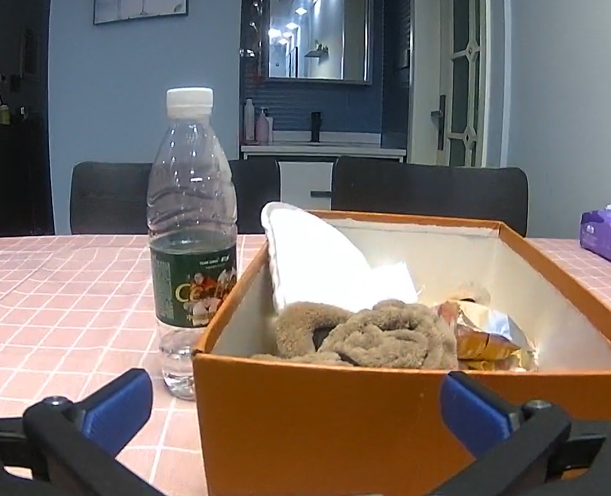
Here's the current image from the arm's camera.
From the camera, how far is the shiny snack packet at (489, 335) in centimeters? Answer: around 31 cm
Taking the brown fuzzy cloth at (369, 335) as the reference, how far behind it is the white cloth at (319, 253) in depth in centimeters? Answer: around 12 cm
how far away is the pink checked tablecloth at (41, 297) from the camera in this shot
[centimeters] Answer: around 52 cm
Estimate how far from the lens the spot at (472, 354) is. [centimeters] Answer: around 31 cm
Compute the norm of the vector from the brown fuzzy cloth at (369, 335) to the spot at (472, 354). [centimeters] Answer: around 11 cm
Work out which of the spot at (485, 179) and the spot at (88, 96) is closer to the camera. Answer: the spot at (485, 179)
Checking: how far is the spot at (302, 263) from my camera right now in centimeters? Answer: around 34 cm
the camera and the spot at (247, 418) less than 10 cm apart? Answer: no
